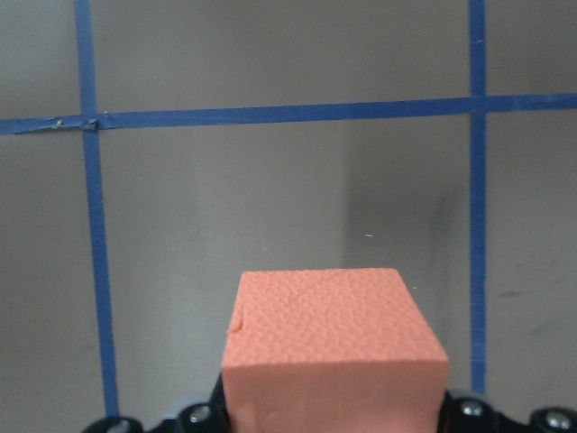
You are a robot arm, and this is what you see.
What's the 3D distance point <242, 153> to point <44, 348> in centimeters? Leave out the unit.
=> 18.6
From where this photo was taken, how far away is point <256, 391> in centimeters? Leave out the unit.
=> 11.0
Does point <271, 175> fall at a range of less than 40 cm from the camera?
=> yes
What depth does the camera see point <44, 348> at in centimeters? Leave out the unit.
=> 28.0
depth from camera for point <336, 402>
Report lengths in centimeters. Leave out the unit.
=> 11.1
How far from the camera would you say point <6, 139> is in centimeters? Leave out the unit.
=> 26.7
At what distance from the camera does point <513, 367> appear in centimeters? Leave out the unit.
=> 26.9
